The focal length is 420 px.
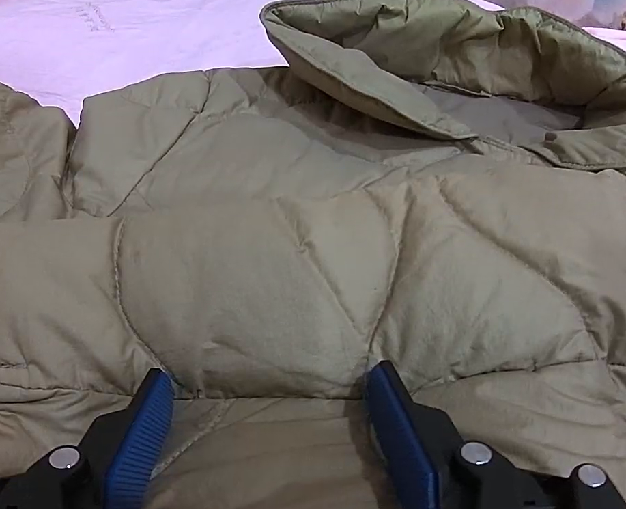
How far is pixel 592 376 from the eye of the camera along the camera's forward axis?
11.4 cm

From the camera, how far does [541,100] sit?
25.7 cm

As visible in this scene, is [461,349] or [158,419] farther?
[461,349]

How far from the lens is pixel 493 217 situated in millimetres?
139

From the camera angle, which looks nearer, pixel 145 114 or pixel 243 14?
pixel 145 114

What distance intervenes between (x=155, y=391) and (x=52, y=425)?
38mm

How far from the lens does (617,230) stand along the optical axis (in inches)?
5.21

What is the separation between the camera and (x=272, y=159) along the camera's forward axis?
0.183m

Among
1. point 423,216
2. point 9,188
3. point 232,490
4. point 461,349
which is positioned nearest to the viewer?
point 232,490

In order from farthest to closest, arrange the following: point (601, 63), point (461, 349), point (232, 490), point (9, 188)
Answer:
point (601, 63), point (9, 188), point (461, 349), point (232, 490)

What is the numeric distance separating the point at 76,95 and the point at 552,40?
345 millimetres

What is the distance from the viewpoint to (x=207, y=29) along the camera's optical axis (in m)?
0.354

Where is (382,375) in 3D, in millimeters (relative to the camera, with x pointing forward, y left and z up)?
(105, -18, -31)

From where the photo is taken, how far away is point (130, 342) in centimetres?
11.7

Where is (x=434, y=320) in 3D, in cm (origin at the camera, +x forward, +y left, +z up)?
(12.2, -3.7, -2.0)

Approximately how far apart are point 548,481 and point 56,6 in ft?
1.828

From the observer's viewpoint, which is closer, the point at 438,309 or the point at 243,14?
the point at 438,309

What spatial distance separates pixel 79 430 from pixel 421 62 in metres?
0.275

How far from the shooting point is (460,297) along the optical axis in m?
0.123

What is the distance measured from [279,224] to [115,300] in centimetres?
5.9

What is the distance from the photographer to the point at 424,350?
11.9 centimetres

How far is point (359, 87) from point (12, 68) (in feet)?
1.046

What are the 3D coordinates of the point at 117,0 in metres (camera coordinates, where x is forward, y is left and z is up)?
(0.393, 0.223, 0.306)
